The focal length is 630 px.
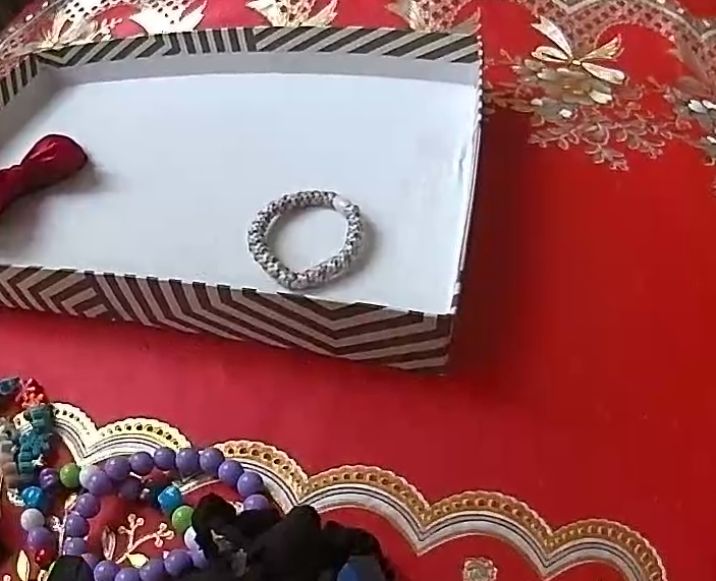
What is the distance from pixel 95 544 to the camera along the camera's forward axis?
0.204 meters

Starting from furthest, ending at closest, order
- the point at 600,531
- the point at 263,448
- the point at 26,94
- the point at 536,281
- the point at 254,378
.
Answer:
the point at 26,94, the point at 536,281, the point at 254,378, the point at 263,448, the point at 600,531

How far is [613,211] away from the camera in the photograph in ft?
1.011

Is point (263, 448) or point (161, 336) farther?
point (161, 336)

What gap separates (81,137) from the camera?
0.382 metres

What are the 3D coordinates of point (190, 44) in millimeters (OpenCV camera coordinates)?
(-104, -174, 401)

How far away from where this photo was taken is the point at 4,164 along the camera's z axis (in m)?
0.376

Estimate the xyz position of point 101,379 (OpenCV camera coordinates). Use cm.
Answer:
(-11.0, 3.7, 25.4)

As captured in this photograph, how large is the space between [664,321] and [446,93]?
193mm

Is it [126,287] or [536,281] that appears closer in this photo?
[126,287]

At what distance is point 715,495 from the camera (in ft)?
0.680

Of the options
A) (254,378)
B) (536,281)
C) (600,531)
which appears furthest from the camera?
(536,281)

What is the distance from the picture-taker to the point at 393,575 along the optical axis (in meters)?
0.188

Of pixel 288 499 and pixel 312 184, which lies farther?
pixel 312 184

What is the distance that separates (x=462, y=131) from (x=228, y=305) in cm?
18.5

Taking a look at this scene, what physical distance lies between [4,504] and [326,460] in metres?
0.134

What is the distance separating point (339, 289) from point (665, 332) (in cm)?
14.8

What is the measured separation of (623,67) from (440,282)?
26.2cm

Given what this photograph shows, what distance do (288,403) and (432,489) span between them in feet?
0.216

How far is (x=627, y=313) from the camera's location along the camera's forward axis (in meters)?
0.264

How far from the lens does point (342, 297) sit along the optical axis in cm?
27.1

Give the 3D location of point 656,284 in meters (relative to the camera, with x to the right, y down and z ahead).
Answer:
(0.142, -0.009, 0.275)

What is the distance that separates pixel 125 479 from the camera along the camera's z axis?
0.212 metres
